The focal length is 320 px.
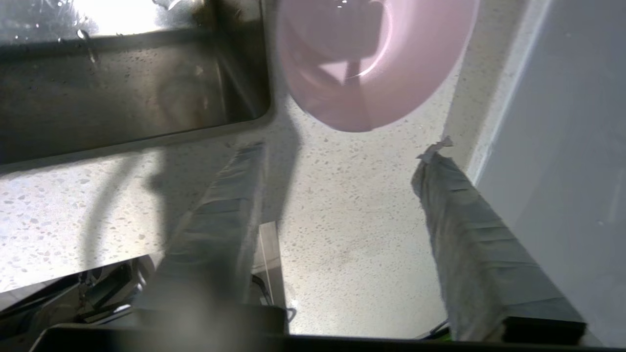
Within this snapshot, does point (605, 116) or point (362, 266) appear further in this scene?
point (362, 266)

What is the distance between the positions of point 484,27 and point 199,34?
28.9cm

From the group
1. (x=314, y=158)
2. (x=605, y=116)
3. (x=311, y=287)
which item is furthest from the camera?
(x=311, y=287)

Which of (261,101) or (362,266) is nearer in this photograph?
(261,101)

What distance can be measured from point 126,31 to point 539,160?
40.9 centimetres

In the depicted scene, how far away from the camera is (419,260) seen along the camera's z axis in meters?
0.43

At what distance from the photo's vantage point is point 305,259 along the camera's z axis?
348mm

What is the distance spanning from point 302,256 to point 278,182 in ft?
0.36

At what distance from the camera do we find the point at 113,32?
332mm

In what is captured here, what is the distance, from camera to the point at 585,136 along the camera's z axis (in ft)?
0.66

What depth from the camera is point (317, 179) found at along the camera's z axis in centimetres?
28.5

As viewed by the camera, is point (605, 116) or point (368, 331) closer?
point (605, 116)

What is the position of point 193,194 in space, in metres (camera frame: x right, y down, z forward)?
(-0.094, 0.014, 0.249)

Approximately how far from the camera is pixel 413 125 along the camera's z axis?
286 mm

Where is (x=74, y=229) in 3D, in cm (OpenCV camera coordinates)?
(-17.5, 3.8, 23.0)

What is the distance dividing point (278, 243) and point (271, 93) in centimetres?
15.6

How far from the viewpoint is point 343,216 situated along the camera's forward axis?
0.33m

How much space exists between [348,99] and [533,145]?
0.478 ft

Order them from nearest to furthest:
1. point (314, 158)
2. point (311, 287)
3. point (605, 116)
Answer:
point (605, 116)
point (314, 158)
point (311, 287)

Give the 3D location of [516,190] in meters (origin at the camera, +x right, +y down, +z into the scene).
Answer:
(0.168, 0.011, 0.259)

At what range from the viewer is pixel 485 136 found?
0.877 feet

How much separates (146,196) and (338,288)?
10.37 inches

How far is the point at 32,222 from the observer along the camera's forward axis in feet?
0.71
